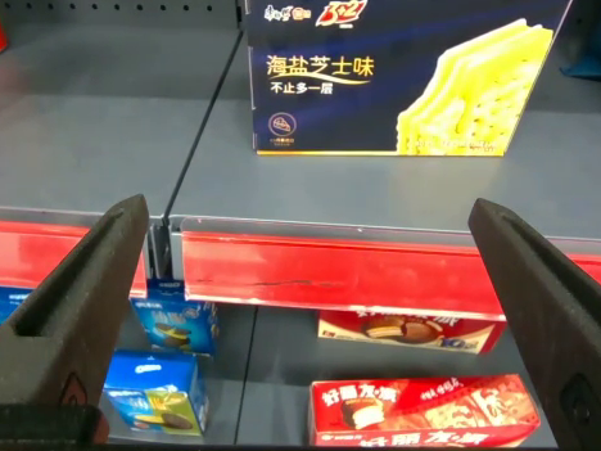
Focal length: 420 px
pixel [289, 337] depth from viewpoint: 62.2 cm
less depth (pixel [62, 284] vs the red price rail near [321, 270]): Pixel [62, 284]
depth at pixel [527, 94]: 23.9 cm
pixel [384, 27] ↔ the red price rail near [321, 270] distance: 12.9 cm
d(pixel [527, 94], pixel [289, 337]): 47.4 cm
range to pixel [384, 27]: 21.3 cm
